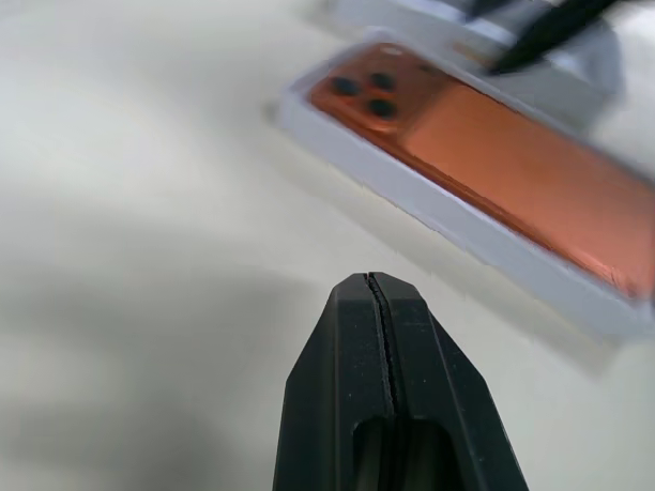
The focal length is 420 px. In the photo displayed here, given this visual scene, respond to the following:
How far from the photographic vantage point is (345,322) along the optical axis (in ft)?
0.230

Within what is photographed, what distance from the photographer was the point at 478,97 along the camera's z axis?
193mm

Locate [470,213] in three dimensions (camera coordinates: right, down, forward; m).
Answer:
(0.053, -0.012, 0.157)

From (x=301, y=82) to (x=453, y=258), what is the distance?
0.095 metres

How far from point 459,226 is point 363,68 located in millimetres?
82

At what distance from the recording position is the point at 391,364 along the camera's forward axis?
0.064 meters

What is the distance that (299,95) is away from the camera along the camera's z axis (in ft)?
0.557

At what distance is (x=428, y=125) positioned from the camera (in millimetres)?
173

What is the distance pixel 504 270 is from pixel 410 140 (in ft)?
0.208

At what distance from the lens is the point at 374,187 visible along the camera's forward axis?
17.6cm

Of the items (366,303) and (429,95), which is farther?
(429,95)

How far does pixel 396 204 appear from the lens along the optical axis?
0.579ft

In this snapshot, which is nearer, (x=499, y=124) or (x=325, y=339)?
(x=325, y=339)

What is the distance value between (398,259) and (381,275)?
74 millimetres

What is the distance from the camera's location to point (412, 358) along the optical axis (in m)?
0.063

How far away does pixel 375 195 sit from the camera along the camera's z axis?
0.587 feet

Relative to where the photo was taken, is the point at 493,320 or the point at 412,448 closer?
the point at 412,448

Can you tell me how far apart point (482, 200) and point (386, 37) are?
0.104 metres

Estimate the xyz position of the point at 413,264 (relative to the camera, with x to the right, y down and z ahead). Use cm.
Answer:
(3.3, 0.7, 16.3)

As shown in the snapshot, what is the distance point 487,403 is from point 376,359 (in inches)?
0.68

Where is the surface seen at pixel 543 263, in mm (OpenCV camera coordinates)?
(79, 7, 154)
